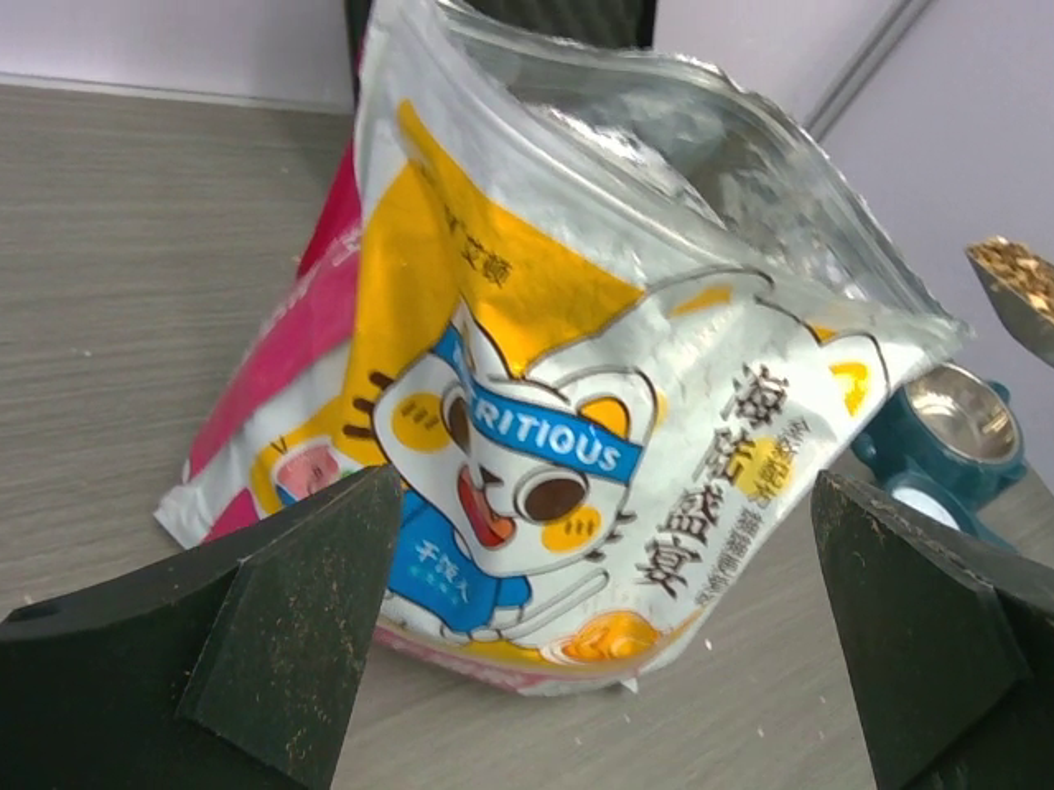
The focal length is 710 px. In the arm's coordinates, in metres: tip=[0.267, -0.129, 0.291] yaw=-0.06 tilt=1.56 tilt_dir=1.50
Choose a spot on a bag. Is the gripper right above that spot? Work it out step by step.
Bag: at (624, 338)
Where the gripper would land: (366, 766)
Gap right in the picture ~ 0.019 m
Gap up in the picture ~ 0.072 m
Picture right, in the arm's axes = (cos(yaw), sin(yaw)) = (cos(-0.06), sin(-0.06)) = (0.998, -0.060)
Picture up, in the arm's axes = (-sin(yaw), cos(yaw)) = (0.060, 0.998)
Move = gap right * picture right + gap up * picture up = 0.019 * (0.998, -0.060) + 0.072 * (0.060, 0.998) = (0.023, 0.071) m
Goal = tip + move = (0.267, -0.129) + (0.023, 0.071) = (0.290, -0.058) m
Distance to move = sqrt(0.023**2 + 0.071**2) = 0.075 m
Lined up (within 0.02 m)? 0.075 >= 0.02, so no
